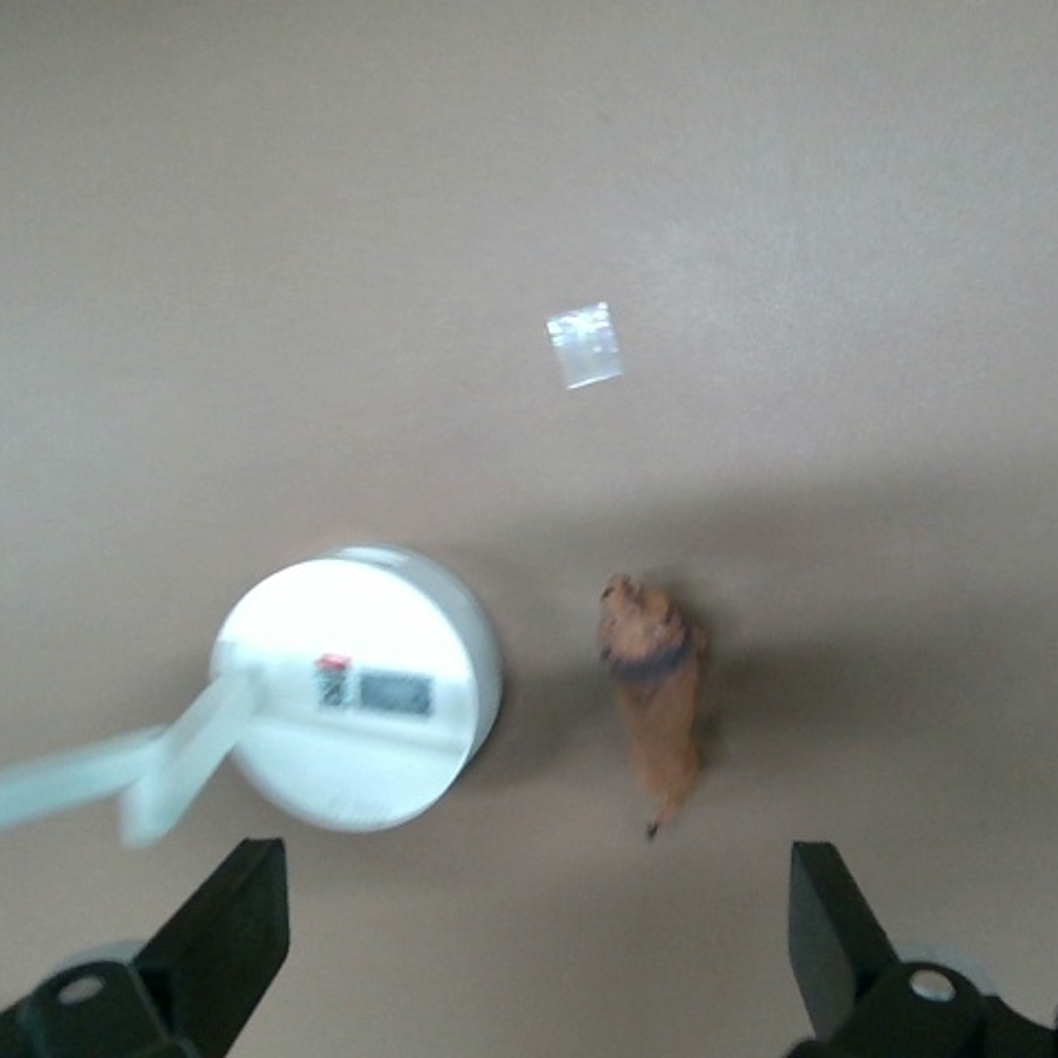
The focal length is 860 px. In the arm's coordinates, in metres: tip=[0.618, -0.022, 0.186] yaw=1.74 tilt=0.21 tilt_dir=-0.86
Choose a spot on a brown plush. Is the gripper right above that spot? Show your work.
Brown plush: at (649, 644)
Going straight down, the gripper lands at: (632, 651)
Gap right in the image ≈ 0.005 m
Gap up in the image ≈ 0.002 m
Image right, in the arm's axes = (cos(yaw), sin(yaw)) = (cos(1.74), sin(1.74)) = (-0.168, 0.986)
Image up, in the arm's axes = (-sin(yaw), cos(yaw)) = (-0.986, -0.168)
Move = gap right · image right + gap up · image up = 0.005 · (-0.168, 0.986) + 0.002 · (-0.986, -0.168) = (-0.003, 0.005) m
New position = tip + move = (0.618, -0.022) + (-0.003, 0.005) = (0.615, -0.017) m
Distance to move = √((-0.003)² + 0.005²) = 0.006 m
Lined up (within 0.02 m)? 0.006 < 0.02, so yes
